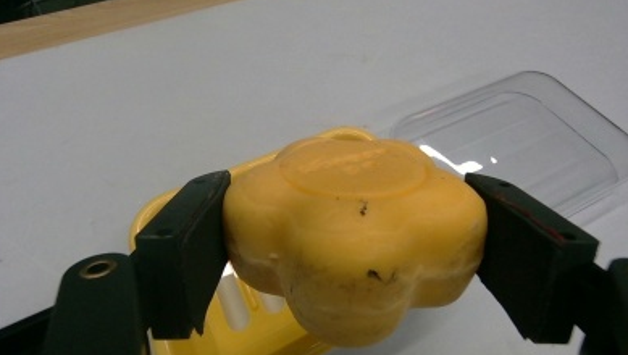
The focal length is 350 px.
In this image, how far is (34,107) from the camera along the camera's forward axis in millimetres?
239

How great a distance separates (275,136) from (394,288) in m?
0.17

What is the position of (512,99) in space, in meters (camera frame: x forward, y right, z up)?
(0.251, 0.143, 0.056)

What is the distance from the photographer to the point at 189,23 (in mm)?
293

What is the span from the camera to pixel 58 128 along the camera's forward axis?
0.754 feet

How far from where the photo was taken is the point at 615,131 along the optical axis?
236mm

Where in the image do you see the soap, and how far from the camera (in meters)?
(354, 242), 0.066 meters

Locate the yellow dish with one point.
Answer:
(215, 305)

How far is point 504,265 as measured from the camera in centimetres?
7.8

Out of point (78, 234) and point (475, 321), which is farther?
point (78, 234)

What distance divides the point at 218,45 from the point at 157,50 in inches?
1.89

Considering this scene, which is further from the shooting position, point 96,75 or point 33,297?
point 96,75

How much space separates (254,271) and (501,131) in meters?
0.21

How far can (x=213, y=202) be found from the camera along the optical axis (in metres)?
0.08

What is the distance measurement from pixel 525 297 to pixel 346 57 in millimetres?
233

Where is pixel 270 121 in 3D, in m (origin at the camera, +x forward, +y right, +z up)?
(0.235, -0.029, 0.037)

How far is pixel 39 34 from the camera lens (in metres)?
0.29

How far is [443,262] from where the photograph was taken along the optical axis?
74 millimetres

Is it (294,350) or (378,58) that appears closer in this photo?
(294,350)
